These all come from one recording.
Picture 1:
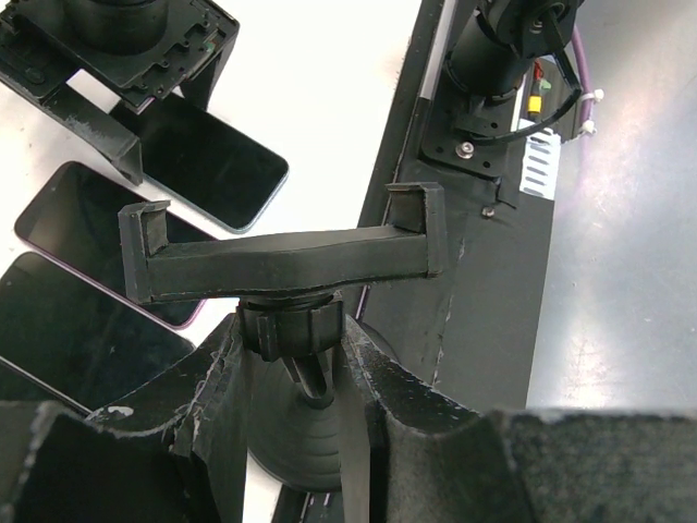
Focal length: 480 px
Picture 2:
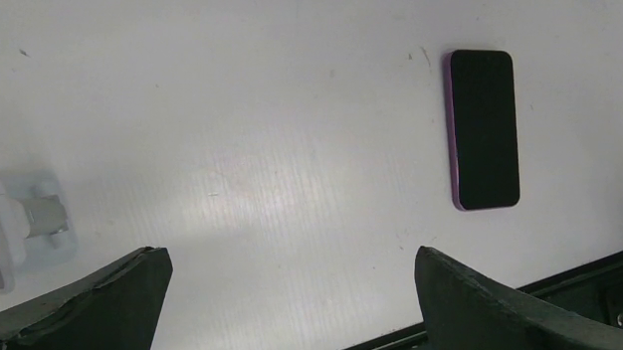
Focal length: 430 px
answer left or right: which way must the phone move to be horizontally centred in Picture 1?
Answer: right
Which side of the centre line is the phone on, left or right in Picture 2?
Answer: right
